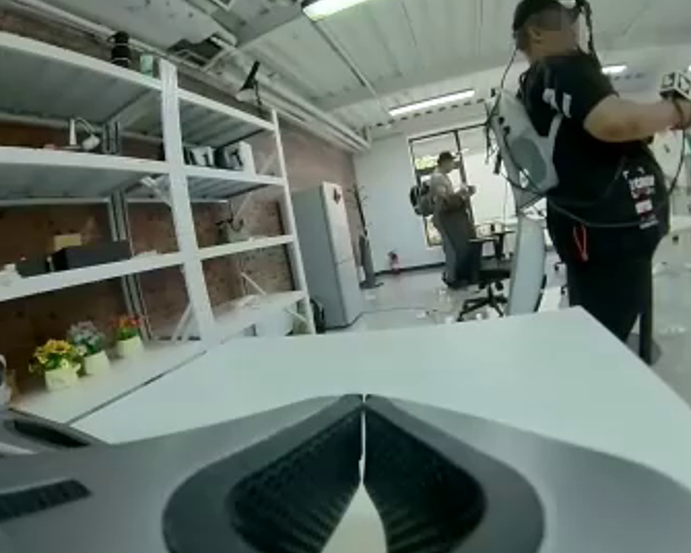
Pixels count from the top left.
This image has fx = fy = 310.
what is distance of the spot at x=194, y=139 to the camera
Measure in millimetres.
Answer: 2093
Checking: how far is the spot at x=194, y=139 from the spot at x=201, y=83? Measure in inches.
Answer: 30.7
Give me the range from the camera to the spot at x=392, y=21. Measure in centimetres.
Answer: 240.8
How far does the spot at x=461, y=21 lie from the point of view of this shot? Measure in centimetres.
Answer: 243.7
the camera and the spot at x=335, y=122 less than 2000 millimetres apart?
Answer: Nope
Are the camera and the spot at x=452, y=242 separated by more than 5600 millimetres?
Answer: Nope
